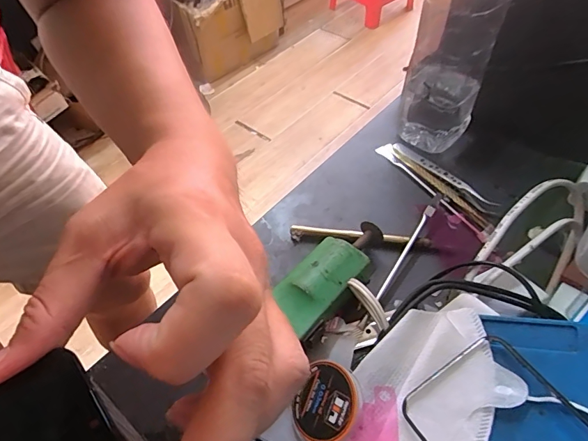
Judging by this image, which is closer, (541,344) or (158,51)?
(541,344)

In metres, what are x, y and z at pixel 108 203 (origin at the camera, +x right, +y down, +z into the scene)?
(-0.080, -0.007, 0.179)

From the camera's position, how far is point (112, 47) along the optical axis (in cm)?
28.2

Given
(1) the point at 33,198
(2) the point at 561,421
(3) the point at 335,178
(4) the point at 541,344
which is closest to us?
(2) the point at 561,421

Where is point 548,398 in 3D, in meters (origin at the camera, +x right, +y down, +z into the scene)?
(0.131, 0.092, 0.217)

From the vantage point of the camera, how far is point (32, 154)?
472 millimetres

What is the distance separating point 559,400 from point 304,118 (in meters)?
1.604

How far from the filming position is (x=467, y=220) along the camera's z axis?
359 mm

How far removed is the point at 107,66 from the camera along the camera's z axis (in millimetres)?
279

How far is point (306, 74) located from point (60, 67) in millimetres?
1738

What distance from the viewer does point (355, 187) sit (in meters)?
0.384

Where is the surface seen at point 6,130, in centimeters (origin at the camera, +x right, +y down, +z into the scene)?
(-30.8, -9.6, 44.6)

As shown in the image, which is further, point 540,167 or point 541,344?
point 540,167

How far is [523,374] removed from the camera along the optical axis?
0.746 ft

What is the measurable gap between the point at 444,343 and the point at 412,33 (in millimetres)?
1926

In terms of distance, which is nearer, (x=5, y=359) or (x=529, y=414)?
(x=5, y=359)

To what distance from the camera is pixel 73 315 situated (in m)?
0.160

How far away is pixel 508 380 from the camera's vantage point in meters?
0.230

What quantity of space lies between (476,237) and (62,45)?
36.0 centimetres

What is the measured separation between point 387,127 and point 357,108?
135.9 cm

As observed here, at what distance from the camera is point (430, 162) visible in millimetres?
399

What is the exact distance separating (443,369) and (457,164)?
23.1 cm

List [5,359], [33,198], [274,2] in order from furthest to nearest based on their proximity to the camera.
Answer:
[274,2], [33,198], [5,359]
